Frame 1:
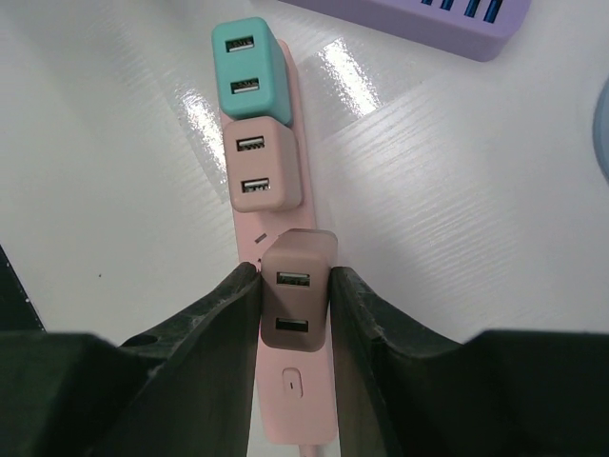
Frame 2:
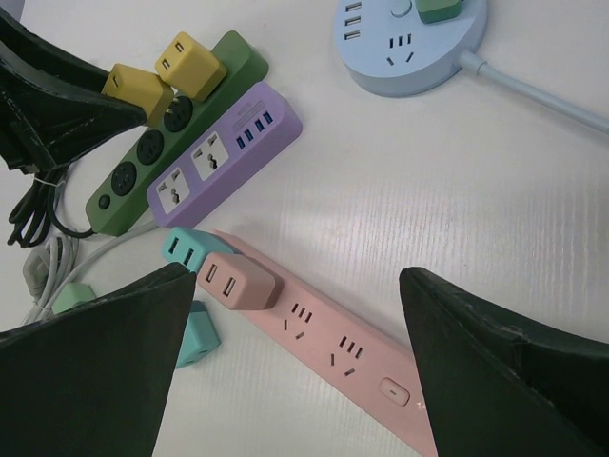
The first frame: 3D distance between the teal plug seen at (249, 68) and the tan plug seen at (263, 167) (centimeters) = 4.1
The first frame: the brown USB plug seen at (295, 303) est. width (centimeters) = 2.2
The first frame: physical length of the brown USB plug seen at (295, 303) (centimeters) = 5.0
